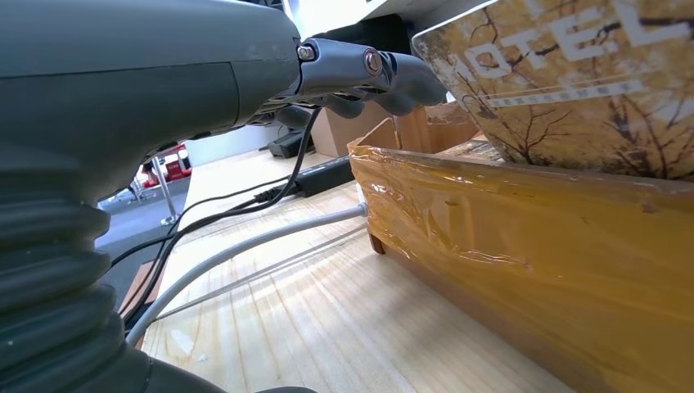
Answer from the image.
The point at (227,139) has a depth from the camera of 57.4 inches.
